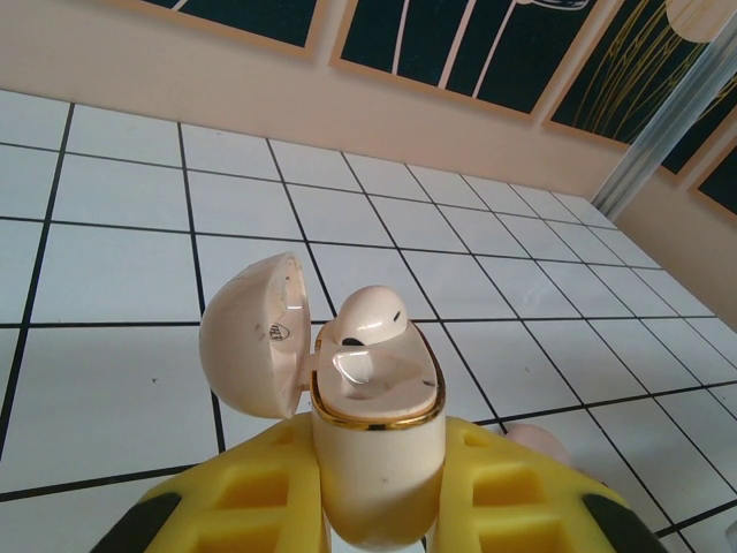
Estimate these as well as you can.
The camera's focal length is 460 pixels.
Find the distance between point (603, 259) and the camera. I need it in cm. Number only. 64.6
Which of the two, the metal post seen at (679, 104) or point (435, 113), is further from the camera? metal post seen at (679, 104)
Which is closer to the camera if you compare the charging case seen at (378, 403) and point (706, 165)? charging case seen at (378, 403)
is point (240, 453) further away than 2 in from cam Yes
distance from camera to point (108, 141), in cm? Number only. 42.8
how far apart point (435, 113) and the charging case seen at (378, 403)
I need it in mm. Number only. 599
